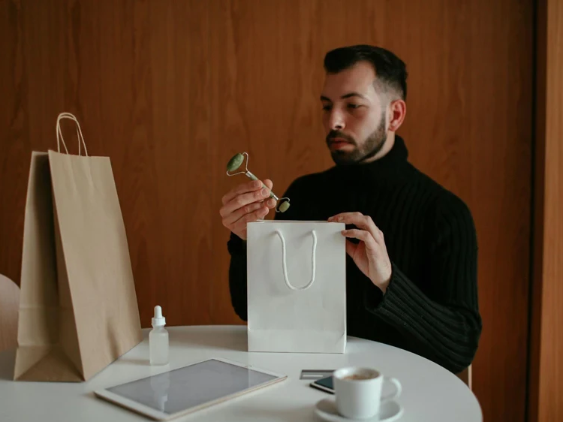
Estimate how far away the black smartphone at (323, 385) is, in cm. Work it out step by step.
Edge pixels: (309, 384), (333, 384)
Real size across the view: about 4.0 cm
Size in the image = 333 - 309 = 24 px
Focal length: about 580 px
Distance from the camera = focal length * real size / size in the image = 580 * 4.0 / 24 = 96.7 cm
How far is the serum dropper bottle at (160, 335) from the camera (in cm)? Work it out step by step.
Edge pixels: (158, 305), (158, 365)
Real size across the view: about 11.2 cm
Size in the image = 365 - 305 = 60 px
Distance from the camera = focal length * real size / size in the image = 580 * 11.2 / 60 = 108.3 cm
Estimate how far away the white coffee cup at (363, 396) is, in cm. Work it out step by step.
Edge pixels: (334, 391), (401, 391)
Real size across the view: about 9.2 cm
Size in the image = 401 - 334 = 67 px
Distance from the camera = focal length * real size / size in the image = 580 * 9.2 / 67 = 79.6 cm
